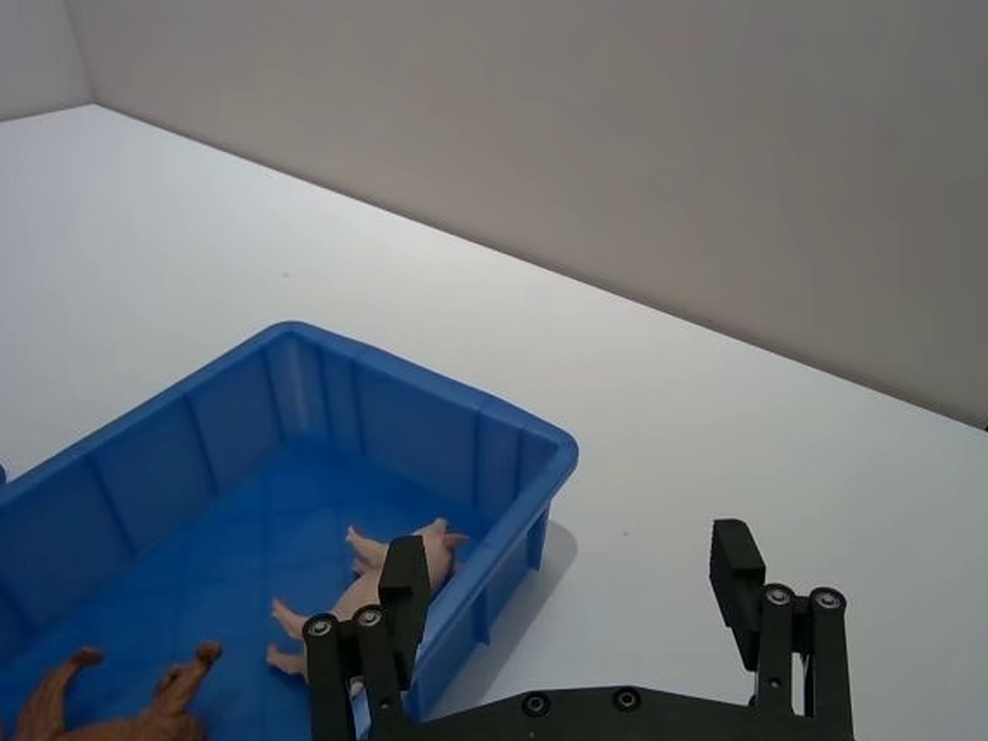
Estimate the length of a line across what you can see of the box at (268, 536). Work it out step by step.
Real size ~ 18.0 cm
Edge pixels: (207, 719), (336, 334)
Size in the image = sqrt((336 - 207)**2 + (719 - 334)**2) = 406 px
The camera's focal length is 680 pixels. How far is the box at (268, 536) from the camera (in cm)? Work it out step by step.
Distance from the camera = focal length * real size / size in the image = 680 * 18.0 / 406 = 30.1 cm
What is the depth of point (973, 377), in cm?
45.6
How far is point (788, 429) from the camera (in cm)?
44.1
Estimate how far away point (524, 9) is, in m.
0.488
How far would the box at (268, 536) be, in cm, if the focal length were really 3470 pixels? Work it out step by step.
Distance from the camera = focal length * real size / size in the image = 3470 * 18.0 / 406 = 153.8 cm
